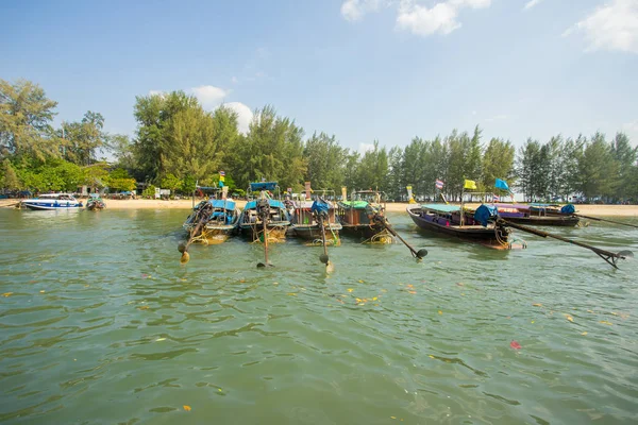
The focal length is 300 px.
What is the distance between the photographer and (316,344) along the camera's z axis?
4.92m

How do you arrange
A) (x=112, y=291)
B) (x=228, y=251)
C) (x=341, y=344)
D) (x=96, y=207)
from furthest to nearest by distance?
1. (x=96, y=207)
2. (x=228, y=251)
3. (x=112, y=291)
4. (x=341, y=344)

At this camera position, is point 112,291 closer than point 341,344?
No

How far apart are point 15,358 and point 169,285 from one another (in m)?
3.63

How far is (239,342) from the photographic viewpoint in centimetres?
489

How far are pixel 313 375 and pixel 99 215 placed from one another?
33.9 meters

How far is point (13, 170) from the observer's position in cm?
4166

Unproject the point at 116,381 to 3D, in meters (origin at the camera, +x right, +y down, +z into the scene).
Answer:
(-2.59, 2.17, 3.79)

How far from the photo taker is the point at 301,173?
5688cm

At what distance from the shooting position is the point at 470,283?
8781 mm

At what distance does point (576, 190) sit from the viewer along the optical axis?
176 feet

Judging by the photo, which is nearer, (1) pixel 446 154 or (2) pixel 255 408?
(2) pixel 255 408

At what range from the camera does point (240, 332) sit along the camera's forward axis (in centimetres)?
529

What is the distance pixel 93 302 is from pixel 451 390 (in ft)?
23.9

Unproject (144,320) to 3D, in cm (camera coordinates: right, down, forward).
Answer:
(-335, 207, 567)

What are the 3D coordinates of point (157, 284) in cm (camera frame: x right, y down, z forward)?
(-434, 193, 798)

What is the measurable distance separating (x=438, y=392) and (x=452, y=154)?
197 feet

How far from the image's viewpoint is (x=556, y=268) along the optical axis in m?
10.9

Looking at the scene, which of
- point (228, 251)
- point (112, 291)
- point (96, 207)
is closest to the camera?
point (112, 291)

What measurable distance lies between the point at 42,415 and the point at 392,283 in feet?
24.3

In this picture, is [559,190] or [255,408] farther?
[559,190]

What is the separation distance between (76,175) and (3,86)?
1563 cm

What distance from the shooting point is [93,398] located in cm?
346
